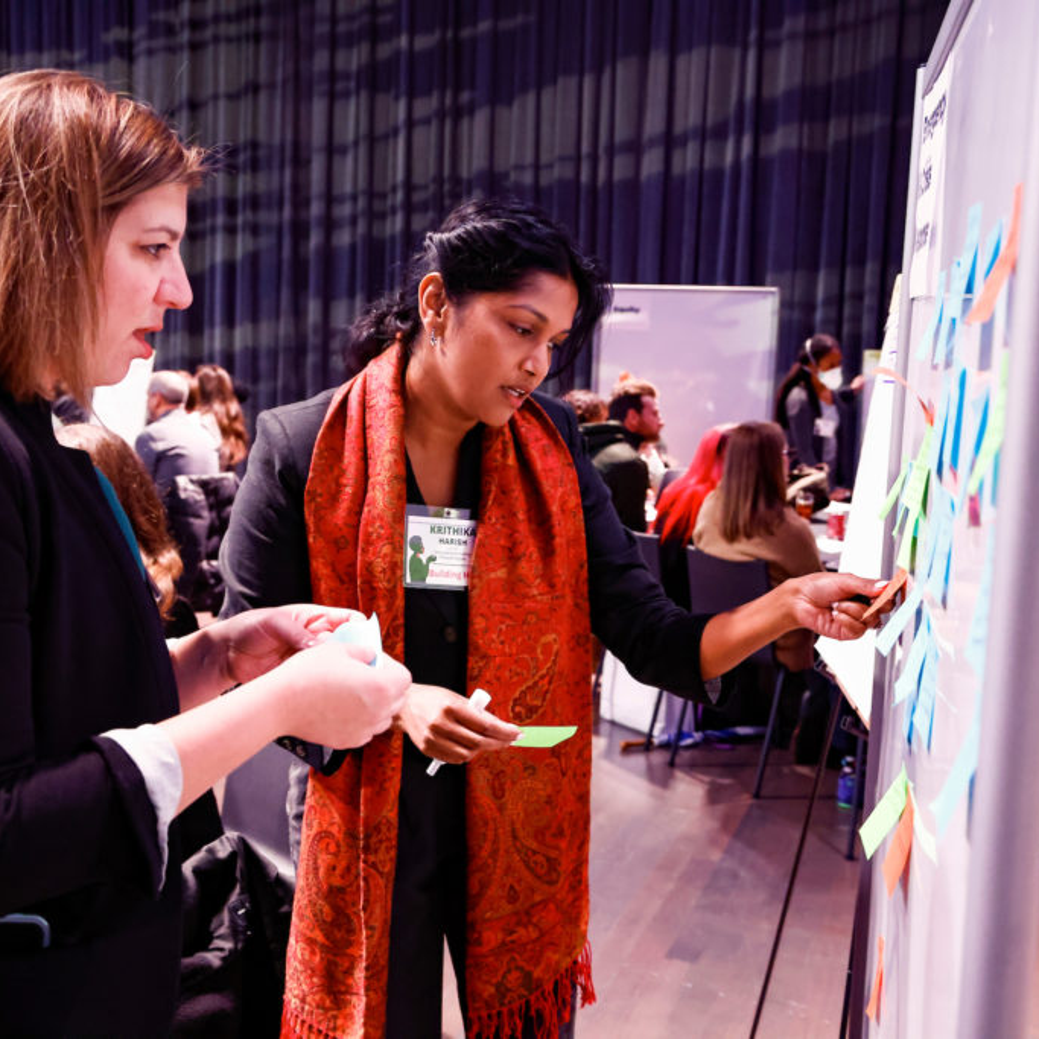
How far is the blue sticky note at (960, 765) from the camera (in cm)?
74.8
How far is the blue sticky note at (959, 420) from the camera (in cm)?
88.2
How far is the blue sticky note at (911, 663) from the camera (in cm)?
106.0
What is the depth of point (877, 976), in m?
1.242
